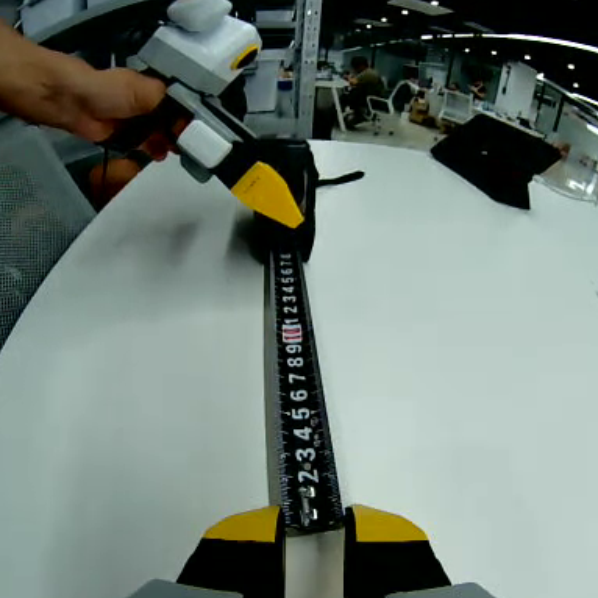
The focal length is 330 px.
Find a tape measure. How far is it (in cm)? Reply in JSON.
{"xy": [306, 469], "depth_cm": 12.2}
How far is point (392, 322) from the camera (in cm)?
21.3
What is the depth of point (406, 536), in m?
0.080
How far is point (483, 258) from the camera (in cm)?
28.5
